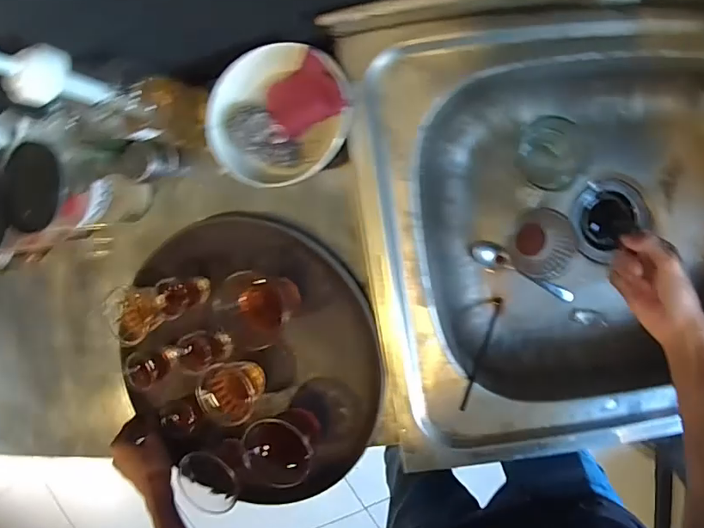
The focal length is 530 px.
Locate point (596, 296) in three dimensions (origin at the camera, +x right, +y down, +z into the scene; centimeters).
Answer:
(31.0, 3.9, 62.0)

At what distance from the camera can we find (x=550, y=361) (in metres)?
0.623

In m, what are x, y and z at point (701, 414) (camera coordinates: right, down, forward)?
(0.306, 0.131, 0.378)

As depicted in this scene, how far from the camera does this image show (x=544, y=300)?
0.649 meters

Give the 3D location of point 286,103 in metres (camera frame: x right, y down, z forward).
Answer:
(-0.071, -0.167, 0.530)

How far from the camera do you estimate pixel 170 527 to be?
0.480 metres

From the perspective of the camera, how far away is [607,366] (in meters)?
0.620

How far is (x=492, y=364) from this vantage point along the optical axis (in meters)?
0.617

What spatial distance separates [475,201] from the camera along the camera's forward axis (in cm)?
64.5

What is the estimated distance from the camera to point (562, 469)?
565mm

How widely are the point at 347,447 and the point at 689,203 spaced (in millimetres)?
533

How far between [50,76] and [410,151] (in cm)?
36.2

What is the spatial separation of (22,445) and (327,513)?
96.0cm

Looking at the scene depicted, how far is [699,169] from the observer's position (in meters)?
0.574

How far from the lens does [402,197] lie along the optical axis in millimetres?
552
